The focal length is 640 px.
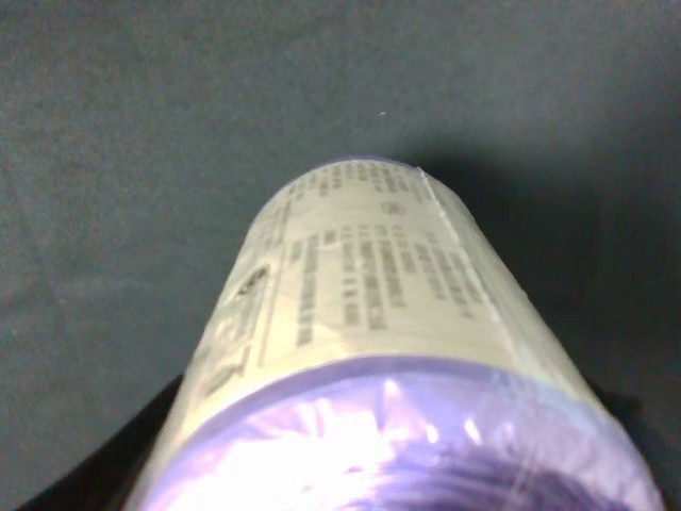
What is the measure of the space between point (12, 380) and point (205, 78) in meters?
0.144

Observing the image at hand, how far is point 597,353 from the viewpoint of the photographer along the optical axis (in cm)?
26.8

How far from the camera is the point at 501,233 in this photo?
0.255 meters

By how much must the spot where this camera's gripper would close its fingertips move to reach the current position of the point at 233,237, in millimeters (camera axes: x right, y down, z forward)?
(-48, -38, 127)

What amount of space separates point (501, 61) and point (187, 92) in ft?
0.380

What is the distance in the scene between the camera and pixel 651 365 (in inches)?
10.64

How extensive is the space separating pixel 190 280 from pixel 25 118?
0.275ft

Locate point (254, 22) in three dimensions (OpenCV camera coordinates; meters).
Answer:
(-0.033, -0.085, 0.233)

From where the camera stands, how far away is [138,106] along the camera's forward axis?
23.9cm

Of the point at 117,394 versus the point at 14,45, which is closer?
the point at 14,45

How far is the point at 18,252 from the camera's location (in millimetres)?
250

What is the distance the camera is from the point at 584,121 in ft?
0.805

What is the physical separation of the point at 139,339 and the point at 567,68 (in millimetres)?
195

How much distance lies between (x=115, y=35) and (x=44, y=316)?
11.1 centimetres

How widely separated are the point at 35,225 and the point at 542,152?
0.195 metres

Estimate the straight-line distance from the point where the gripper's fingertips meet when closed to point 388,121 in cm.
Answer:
14.5

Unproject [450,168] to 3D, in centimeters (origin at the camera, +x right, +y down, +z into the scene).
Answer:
(4.0, -3.5, 24.8)

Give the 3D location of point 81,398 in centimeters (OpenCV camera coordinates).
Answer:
(-10.8, 5.7, 26.5)

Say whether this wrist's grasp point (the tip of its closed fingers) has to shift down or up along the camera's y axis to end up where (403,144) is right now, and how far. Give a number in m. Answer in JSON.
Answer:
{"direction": "up", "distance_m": 0.074}

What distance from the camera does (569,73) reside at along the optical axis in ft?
0.790

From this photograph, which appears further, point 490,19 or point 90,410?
point 90,410

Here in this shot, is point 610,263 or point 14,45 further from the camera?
point 610,263

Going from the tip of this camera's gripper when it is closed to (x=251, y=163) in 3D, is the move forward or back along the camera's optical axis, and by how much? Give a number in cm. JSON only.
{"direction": "forward", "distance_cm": 12.1}

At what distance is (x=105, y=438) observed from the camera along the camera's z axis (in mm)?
269

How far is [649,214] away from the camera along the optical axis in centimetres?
25.5
